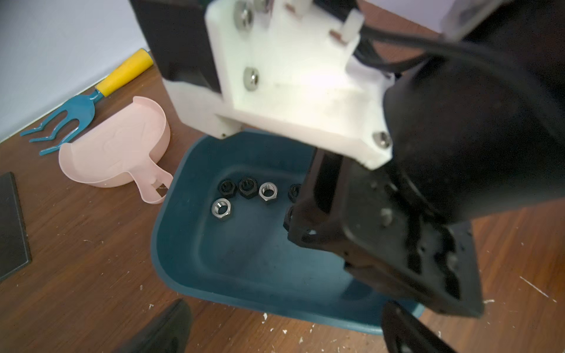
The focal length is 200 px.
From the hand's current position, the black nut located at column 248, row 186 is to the left.
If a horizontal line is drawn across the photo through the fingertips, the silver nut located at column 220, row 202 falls above it.
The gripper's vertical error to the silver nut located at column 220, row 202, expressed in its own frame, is 3.7 centimeters down.
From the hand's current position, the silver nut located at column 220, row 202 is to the left.
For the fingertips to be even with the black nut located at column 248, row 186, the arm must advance 17.1 centimeters.
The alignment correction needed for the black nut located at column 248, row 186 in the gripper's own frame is 4.5 centimeters left and 2.4 centimeters down.
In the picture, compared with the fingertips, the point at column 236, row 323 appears lower.
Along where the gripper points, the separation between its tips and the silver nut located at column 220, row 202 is 15.5 centimeters.
